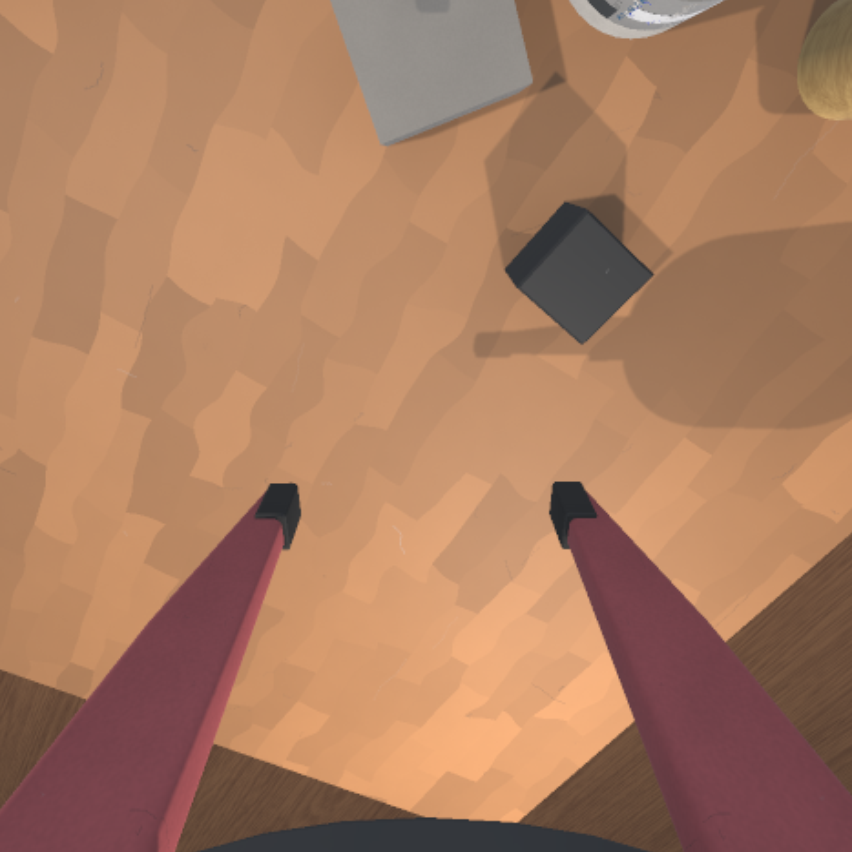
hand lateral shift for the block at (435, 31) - Right 0.003 m
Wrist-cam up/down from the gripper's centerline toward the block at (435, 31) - Up
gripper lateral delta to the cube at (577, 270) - Right 0.058 m
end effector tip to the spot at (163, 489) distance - 0.208 m
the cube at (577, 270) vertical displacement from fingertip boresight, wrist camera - Up 0.046 m
